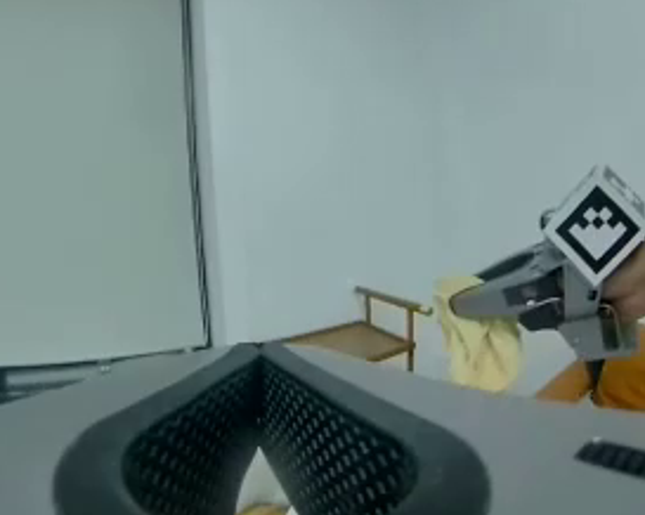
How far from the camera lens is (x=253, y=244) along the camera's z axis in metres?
1.241

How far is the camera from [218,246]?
1.181 meters

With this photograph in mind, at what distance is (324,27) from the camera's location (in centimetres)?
124.5

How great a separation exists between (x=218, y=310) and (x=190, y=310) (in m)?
0.137

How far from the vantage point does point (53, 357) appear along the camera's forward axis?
109.2cm

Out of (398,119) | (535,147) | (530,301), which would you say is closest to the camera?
(530,301)

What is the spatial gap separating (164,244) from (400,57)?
1304 millimetres

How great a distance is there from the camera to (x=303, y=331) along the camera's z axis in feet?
4.595

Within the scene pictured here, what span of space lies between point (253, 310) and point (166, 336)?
35.8cm

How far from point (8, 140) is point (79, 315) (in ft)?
2.208

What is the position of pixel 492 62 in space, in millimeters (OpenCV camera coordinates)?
(728, -749, 1282)

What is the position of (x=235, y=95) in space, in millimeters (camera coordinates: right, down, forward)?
(-294, -553, 1112)

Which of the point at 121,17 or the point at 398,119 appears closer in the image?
the point at 121,17

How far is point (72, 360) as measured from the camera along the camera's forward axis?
1.128 metres

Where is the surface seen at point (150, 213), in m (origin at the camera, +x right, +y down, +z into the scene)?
(-0.615, -0.138, 1.182)

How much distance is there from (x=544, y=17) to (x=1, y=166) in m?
2.036

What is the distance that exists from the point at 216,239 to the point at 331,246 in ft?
1.494

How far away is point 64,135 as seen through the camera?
973 mm

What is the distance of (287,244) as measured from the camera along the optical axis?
1.307 metres

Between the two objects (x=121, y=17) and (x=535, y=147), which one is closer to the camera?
(x=121, y=17)

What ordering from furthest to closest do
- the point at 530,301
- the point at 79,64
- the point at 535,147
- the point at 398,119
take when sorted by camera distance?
the point at 398,119 > the point at 535,147 > the point at 79,64 > the point at 530,301

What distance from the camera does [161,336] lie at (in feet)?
4.210

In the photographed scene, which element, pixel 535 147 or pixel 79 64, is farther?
pixel 535 147
